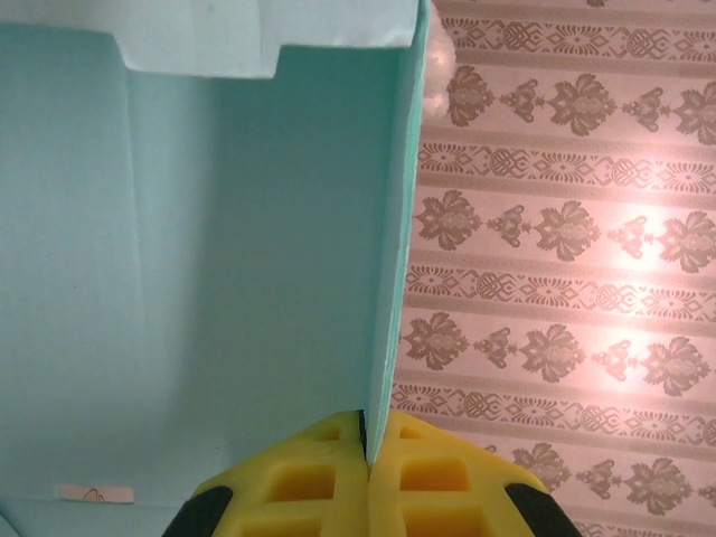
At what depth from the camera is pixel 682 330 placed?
490 millimetres

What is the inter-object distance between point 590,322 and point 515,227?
0.457 ft

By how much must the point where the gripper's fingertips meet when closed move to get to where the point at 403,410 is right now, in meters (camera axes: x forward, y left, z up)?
(0.427, -0.049, -0.133)

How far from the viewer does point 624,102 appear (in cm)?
48.3

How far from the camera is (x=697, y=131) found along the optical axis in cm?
47.9

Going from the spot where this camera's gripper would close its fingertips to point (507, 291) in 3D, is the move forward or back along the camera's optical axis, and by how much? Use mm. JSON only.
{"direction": "forward", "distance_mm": 410}

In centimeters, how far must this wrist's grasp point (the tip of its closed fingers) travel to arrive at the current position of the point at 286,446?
2.4

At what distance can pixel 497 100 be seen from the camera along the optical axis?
1.618ft

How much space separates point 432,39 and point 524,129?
0.729ft

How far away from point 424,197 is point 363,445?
449 mm

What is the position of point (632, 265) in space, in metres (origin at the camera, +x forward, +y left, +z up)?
(0.491, -0.308, 0.003)

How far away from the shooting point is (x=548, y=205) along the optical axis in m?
0.495

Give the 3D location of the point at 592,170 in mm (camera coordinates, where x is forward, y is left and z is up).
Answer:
(490, -261, 110)

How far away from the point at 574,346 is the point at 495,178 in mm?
214

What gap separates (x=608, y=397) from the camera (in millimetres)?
501

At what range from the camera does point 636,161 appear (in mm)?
485

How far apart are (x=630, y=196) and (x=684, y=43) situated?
0.574 ft

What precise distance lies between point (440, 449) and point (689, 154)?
0.561 metres

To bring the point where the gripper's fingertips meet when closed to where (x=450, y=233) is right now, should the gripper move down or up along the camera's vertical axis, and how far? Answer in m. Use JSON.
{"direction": "up", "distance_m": 0.076}

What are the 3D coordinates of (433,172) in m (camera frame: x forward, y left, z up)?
(0.503, -0.083, 0.110)

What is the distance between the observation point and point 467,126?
0.497 meters

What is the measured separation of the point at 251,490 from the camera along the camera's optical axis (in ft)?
0.206
